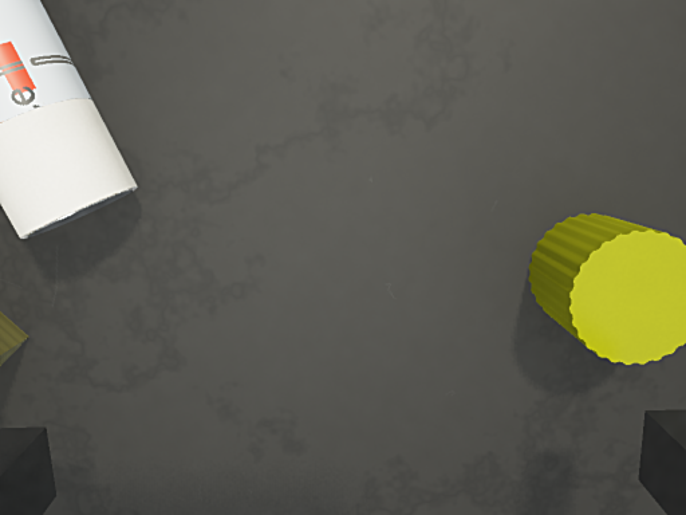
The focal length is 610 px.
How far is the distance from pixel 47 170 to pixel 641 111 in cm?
13.0

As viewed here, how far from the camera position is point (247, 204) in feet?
0.474

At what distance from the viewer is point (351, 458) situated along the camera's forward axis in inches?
6.21

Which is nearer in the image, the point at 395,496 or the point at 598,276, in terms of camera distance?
the point at 598,276

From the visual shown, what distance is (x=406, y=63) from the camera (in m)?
0.139

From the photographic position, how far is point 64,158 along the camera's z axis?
0.389 ft

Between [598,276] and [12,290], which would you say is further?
[12,290]

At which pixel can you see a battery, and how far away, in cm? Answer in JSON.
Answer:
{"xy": [50, 129], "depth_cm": 11.7}

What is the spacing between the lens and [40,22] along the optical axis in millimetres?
121

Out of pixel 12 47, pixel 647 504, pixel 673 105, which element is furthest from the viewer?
pixel 647 504

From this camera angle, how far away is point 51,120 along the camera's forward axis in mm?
118

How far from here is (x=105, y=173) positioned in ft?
0.405

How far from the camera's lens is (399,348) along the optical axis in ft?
0.499

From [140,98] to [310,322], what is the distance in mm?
66

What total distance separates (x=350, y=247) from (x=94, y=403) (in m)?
0.076

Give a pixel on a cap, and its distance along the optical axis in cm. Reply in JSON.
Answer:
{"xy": [614, 286], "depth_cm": 12.2}

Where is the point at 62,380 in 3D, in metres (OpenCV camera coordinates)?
(-0.071, 0.031, 0.153)

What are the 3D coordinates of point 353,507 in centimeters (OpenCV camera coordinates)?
(0.3, 6.6, 16.0)

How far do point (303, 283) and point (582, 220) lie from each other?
2.64 inches
